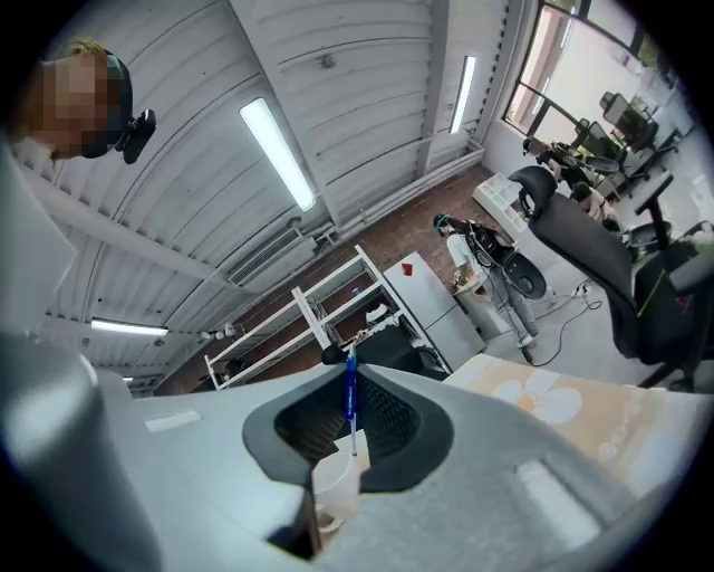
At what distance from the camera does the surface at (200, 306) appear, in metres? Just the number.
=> 2.36
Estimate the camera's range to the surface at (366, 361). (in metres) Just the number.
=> 1.45
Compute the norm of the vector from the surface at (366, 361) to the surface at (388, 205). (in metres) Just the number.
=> 2.33
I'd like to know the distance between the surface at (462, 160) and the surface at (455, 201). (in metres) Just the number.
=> 0.85
